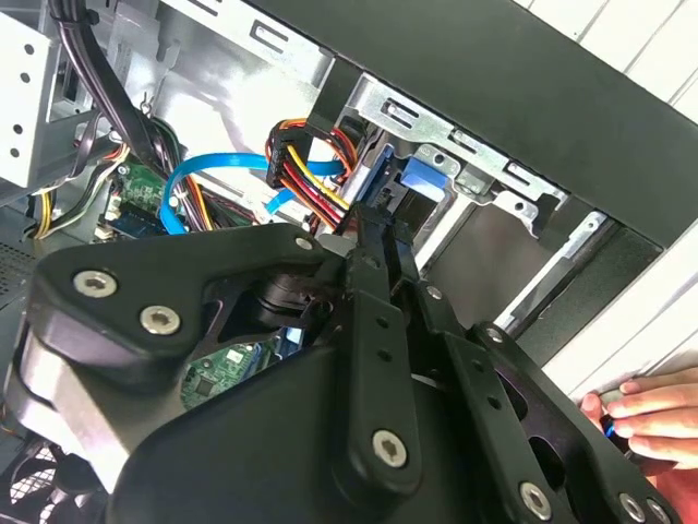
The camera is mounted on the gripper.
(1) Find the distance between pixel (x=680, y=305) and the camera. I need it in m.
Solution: Pixel (x=680, y=305) lies at roughly 0.360 metres from the camera.
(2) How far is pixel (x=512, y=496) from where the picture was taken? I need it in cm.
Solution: The distance from the camera to pixel (x=512, y=496) is 6.5 centimetres.
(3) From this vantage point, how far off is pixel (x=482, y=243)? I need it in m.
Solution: Seen from the camera, pixel (x=482, y=243) lies at a depth of 0.277 metres.
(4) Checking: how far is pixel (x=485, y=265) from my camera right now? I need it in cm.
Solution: From where the picture was taken, pixel (x=485, y=265) is about 25.5 centimetres away.
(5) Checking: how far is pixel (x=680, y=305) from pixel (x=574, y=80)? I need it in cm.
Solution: The real-world distance between pixel (x=680, y=305) and pixel (x=574, y=80) is approximately 32.7 centimetres.
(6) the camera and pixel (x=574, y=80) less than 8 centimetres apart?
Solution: no
